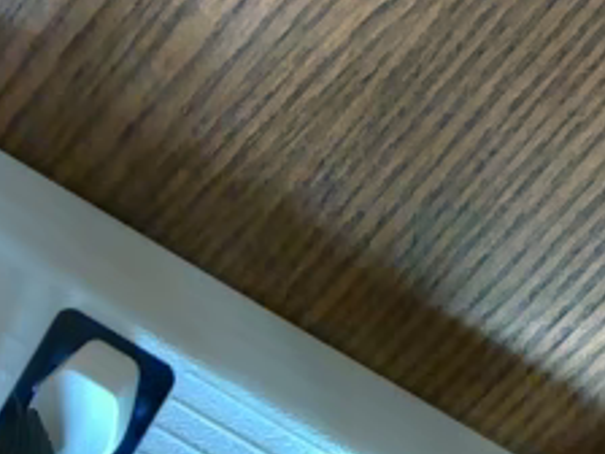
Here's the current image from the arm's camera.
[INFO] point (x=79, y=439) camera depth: 107 millimeters
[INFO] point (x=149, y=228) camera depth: 123 millimeters
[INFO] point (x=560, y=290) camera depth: 108 millimeters
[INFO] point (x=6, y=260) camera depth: 109 millimeters
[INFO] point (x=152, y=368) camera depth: 107 millimeters
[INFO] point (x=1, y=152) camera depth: 126 millimeters
